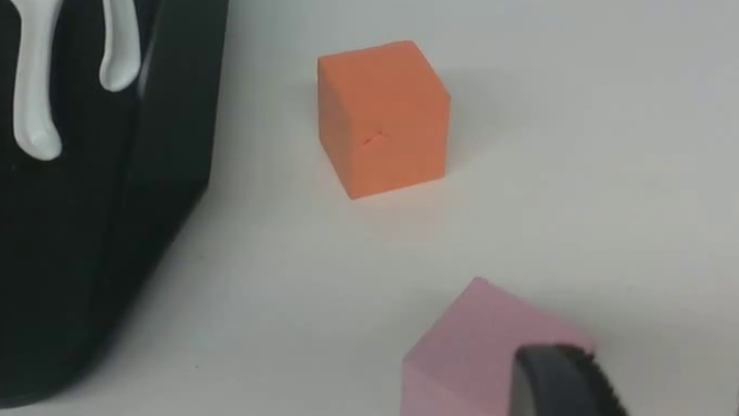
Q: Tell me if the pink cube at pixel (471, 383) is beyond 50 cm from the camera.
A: no
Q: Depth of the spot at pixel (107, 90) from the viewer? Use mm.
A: 362 mm
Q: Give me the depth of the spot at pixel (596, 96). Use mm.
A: 388 mm
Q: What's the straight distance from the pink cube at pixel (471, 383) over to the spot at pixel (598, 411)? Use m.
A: 0.149 m
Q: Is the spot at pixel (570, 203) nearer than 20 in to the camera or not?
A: yes
